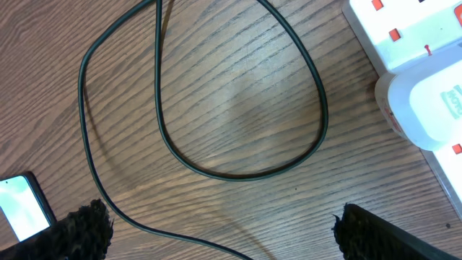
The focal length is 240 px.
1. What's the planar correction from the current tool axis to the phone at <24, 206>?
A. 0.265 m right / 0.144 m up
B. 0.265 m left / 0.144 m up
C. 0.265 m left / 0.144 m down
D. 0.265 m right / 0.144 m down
C
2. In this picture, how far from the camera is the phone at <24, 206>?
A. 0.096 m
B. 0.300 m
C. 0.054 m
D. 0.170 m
B
